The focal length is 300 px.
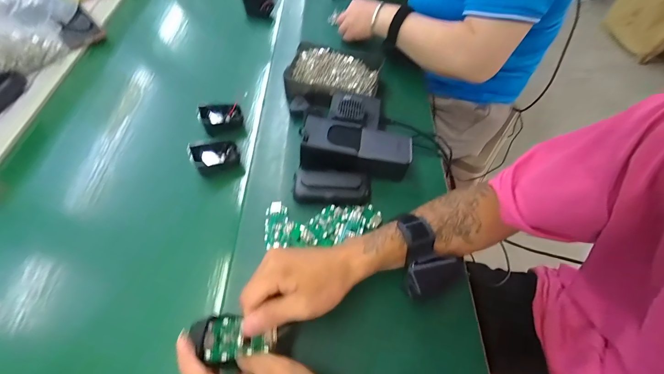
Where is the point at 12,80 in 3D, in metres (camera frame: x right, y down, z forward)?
(-0.592, -0.197, 0.559)

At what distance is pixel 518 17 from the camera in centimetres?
46.9

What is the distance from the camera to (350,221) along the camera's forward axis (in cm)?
40.0

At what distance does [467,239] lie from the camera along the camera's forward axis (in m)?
0.353

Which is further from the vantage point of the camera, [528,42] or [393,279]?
[528,42]

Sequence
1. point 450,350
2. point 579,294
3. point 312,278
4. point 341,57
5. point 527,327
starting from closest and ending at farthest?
point 312,278, point 450,350, point 579,294, point 527,327, point 341,57

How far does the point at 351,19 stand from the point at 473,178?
501 mm

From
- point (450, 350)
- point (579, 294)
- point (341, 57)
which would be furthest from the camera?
point (341, 57)

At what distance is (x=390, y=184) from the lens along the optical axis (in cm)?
45.6

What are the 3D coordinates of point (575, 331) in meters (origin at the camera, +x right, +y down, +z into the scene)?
(0.324, 0.192, 0.401)

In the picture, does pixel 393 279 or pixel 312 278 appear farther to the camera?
pixel 393 279

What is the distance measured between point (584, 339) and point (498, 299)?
0.123 meters

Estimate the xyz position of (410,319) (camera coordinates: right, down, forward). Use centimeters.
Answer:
(9.1, 15.2, 34.6)

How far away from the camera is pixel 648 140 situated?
0.687 feet

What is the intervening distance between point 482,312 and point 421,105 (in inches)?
15.85

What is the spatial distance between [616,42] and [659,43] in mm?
346

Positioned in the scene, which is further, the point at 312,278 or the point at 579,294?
the point at 579,294

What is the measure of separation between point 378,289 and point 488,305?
0.255 metres

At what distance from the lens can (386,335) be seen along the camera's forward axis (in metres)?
0.338

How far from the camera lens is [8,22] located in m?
0.555

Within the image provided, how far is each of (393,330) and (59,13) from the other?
0.796 m

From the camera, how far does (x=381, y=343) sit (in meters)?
0.334

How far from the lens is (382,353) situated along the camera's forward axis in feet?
1.079
